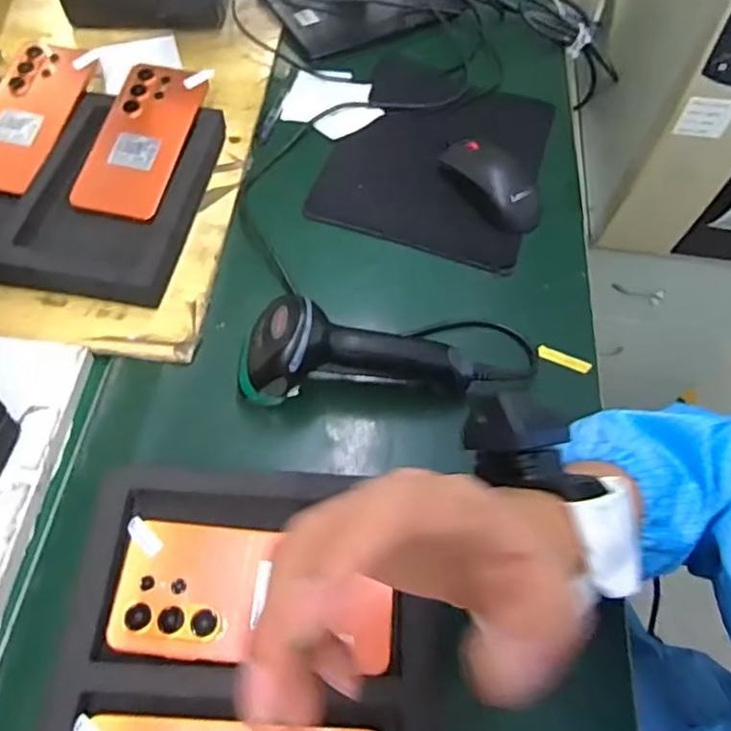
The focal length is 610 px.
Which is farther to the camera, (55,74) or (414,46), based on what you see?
(414,46)

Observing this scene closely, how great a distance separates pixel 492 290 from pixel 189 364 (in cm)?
26.6

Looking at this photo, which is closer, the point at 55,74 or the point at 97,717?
the point at 97,717

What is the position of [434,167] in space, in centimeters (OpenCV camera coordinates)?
(6.8, -19.7, 60.7)

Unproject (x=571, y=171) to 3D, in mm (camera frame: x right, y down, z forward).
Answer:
(209, -198, 628)

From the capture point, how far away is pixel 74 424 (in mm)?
456

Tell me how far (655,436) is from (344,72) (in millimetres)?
513

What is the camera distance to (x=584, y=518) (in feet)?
0.917

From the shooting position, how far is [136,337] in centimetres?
48.0

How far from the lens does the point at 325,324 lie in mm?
430

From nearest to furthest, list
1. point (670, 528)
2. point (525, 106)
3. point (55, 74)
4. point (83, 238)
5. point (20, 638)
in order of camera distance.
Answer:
point (670, 528) < point (20, 638) < point (83, 238) < point (55, 74) < point (525, 106)

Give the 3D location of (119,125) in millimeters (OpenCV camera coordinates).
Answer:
(-227, -222, 555)

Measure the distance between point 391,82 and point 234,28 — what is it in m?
0.193

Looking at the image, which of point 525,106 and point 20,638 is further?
point 525,106

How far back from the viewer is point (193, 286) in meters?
0.509

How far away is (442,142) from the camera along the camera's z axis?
622mm

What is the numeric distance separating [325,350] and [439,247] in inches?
7.50

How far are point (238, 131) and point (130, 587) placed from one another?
434 millimetres

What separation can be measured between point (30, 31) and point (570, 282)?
64.7cm

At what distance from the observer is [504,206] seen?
1.861 ft

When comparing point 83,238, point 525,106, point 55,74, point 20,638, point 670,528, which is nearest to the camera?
point 670,528

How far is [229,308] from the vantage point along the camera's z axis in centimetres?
50.7

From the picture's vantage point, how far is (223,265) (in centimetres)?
52.4
